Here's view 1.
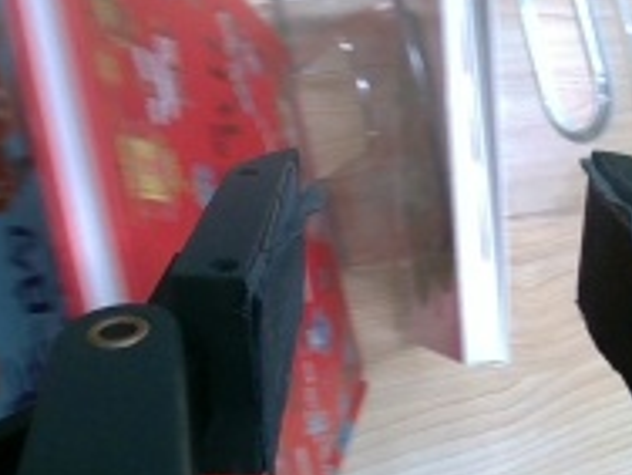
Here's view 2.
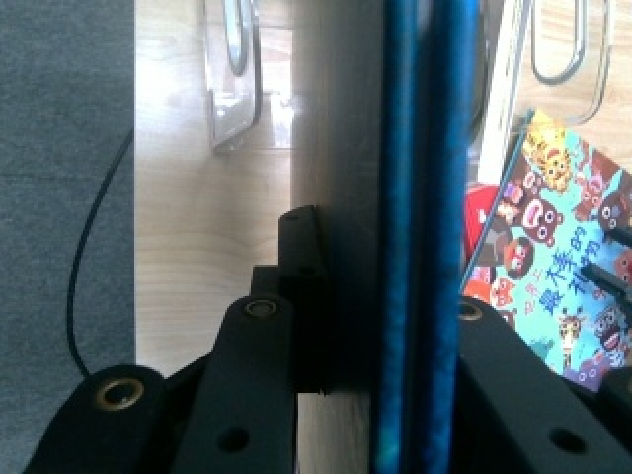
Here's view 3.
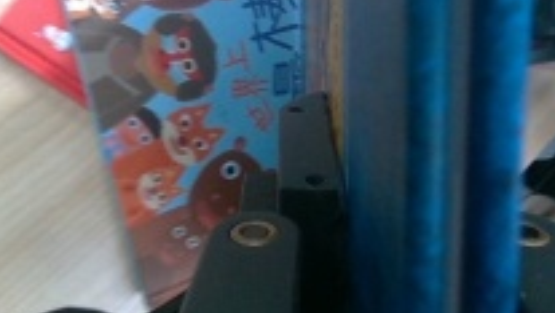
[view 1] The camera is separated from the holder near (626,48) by 26.6cm.
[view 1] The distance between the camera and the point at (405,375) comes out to 38.3cm.
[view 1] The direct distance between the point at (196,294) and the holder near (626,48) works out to 24.2cm.
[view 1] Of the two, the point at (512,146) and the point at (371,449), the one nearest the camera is the point at (512,146).
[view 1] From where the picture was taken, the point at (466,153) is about 25.5cm away.
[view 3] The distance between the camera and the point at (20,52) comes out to 27.3cm.
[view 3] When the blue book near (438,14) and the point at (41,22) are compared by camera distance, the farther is the point at (41,22).
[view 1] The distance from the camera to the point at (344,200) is 37.9cm.
